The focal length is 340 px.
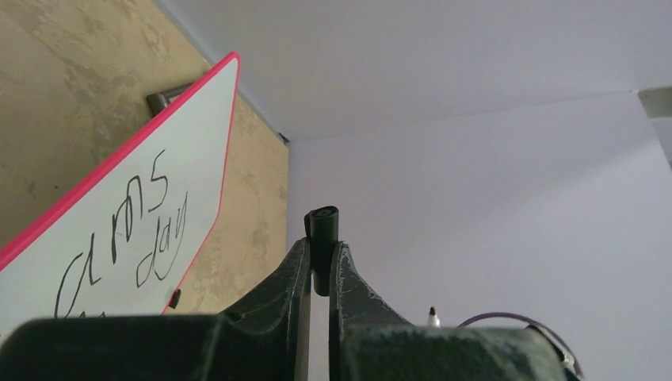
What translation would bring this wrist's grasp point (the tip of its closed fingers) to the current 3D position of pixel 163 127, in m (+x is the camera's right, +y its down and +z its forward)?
(-0.132, -0.076, 0.118)

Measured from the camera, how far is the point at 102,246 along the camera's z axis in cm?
23.7

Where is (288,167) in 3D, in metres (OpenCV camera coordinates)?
(-0.158, -0.079, 1.023)

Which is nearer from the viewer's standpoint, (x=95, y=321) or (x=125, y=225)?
(x=95, y=321)

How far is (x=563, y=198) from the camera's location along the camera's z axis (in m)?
0.787

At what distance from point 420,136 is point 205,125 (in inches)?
27.00

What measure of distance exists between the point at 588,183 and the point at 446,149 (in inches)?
13.05

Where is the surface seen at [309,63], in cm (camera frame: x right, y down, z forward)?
(-6.7, -27.1, 71.2)

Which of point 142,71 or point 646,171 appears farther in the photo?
point 646,171

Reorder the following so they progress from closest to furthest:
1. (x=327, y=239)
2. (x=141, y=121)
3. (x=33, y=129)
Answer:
(x=327, y=239)
(x=33, y=129)
(x=141, y=121)

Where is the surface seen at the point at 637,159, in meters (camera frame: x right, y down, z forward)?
(0.675, -0.077, 0.767)

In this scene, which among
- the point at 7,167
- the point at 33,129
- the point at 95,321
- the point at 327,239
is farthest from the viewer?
the point at 33,129

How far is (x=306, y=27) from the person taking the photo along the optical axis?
0.620 metres

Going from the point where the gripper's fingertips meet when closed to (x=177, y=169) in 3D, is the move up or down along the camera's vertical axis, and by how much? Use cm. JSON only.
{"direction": "up", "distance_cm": 4.7}

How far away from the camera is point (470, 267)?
31.70 inches

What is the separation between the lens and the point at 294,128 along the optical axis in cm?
96.5

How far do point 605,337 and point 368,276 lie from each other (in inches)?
20.10

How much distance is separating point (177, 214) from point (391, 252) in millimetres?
599

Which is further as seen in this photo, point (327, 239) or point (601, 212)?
point (601, 212)

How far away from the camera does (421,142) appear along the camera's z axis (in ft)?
3.056

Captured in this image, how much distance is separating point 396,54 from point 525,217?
1.581ft

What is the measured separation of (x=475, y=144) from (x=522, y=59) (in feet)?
0.782

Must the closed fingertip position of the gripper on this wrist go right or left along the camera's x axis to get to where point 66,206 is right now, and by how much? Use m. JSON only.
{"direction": "left", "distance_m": 0.143}

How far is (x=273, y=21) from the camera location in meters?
0.605

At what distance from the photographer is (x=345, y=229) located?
3.016 ft

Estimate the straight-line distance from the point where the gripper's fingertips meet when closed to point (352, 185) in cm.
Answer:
80.8

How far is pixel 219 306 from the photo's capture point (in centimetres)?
61.2
